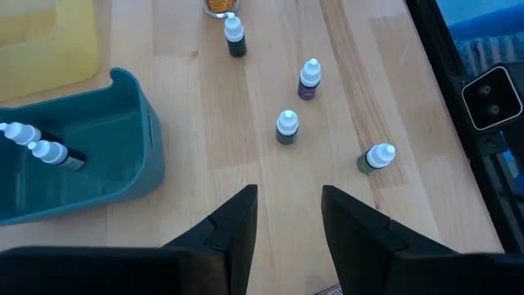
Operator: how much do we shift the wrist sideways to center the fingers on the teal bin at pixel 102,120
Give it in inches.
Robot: left by 6.6 in
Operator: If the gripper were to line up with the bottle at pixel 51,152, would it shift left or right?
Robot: left
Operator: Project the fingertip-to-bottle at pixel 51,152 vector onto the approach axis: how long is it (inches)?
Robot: approx. 4.0 in
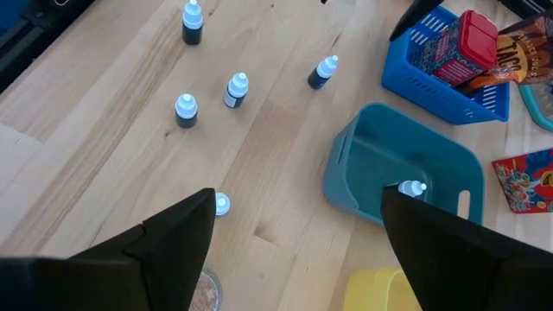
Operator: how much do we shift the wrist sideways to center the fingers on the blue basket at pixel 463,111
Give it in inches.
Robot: right by 8.4 in
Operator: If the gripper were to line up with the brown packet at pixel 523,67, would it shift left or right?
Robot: right
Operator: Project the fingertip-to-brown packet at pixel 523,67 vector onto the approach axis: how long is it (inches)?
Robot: approx. 9.2 in
